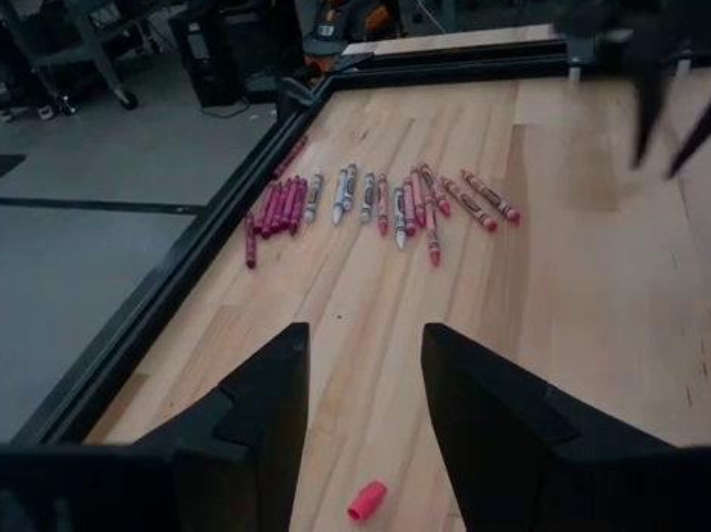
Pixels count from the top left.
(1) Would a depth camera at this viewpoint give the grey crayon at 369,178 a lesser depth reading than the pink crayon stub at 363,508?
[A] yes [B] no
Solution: [B] no
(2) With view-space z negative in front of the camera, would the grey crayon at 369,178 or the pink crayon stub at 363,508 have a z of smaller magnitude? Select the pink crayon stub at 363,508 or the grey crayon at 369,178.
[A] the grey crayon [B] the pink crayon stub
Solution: [B] the pink crayon stub
